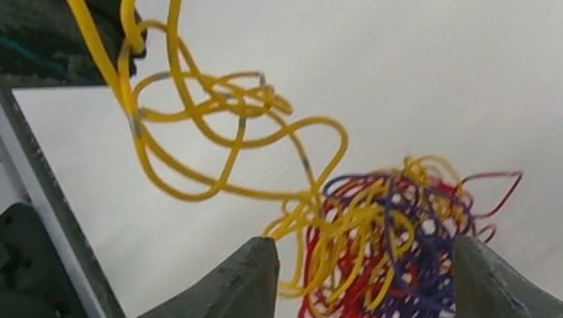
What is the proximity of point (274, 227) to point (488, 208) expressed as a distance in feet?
0.396

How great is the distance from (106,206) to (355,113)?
0.179 meters

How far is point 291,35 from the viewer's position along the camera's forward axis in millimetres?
415

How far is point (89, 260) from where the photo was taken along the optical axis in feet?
1.394

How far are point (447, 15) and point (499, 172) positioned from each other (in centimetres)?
10.6

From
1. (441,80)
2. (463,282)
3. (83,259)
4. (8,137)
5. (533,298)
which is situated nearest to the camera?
(533,298)

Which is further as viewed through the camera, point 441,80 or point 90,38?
point 441,80

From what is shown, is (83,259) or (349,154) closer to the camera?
(349,154)

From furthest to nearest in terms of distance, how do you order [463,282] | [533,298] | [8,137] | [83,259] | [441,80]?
1. [8,137]
2. [83,259]
3. [441,80]
4. [463,282]
5. [533,298]

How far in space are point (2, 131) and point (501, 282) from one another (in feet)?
1.535

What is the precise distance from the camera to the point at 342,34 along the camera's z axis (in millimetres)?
397

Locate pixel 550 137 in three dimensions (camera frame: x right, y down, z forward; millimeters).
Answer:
(141, -12, 315)

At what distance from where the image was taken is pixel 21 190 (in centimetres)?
46.9

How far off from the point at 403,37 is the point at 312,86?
6.4 centimetres

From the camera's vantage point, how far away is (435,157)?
1.113ft

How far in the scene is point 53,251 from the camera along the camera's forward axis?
43.2cm

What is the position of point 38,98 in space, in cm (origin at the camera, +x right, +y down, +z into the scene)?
(-18.0, -4.5, 50.2)

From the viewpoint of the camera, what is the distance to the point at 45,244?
434 mm

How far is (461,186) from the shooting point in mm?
326

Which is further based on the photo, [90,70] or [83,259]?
[83,259]

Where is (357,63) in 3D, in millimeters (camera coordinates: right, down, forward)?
(47, -58, 384)

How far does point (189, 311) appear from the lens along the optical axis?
0.099 metres
